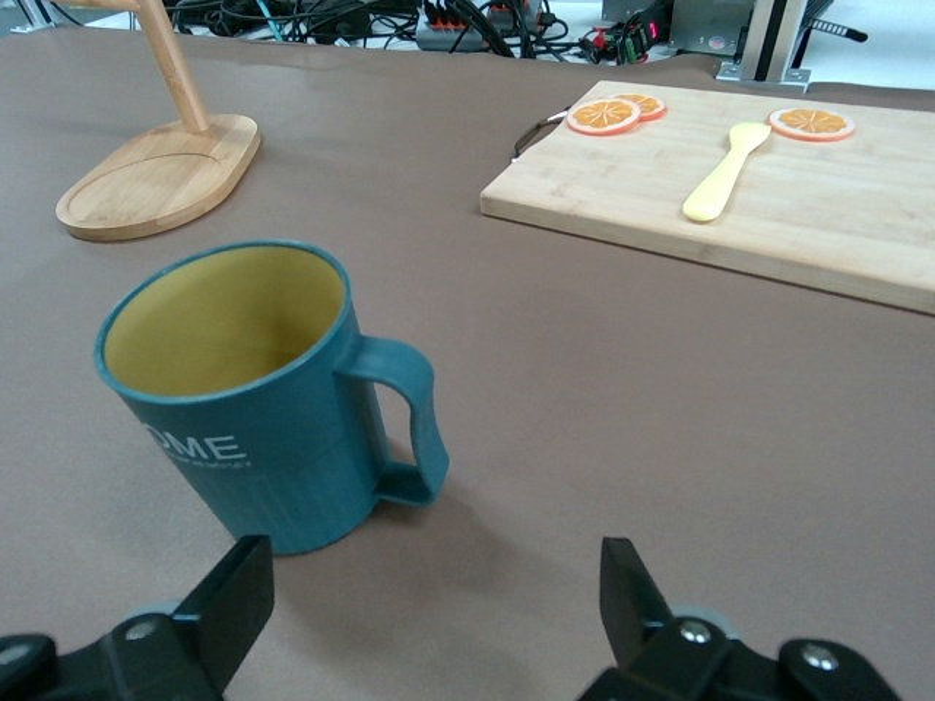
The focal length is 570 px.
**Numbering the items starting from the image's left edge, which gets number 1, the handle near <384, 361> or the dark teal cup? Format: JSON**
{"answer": "the dark teal cup"}

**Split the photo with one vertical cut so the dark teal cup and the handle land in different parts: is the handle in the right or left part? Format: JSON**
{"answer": "right"}

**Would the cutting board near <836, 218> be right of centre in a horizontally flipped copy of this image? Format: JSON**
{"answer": "no"}

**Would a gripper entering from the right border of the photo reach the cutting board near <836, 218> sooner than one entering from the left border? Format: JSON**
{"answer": "yes"}

